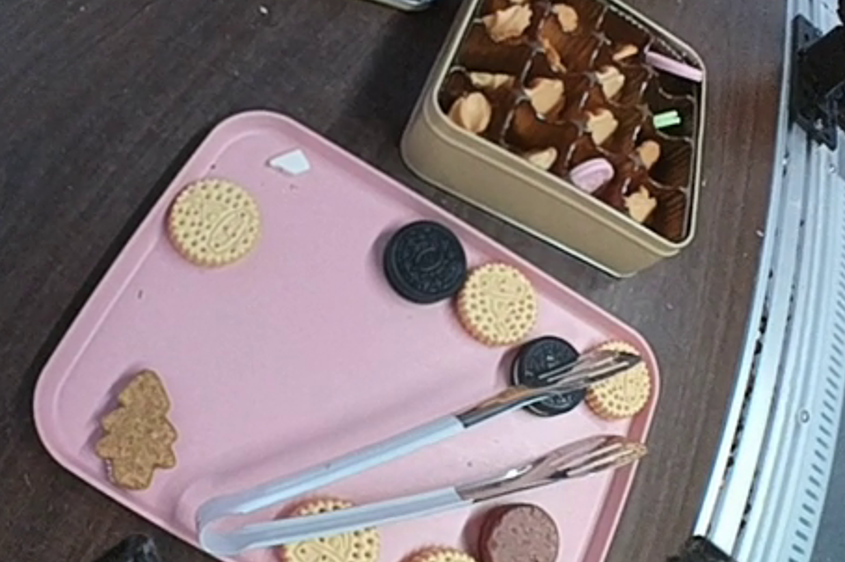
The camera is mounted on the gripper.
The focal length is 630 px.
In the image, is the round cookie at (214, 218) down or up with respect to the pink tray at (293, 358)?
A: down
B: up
B
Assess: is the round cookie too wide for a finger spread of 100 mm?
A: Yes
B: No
B
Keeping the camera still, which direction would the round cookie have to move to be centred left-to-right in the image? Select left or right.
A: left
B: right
B
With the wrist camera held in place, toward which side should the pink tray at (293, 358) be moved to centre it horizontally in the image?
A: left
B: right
B
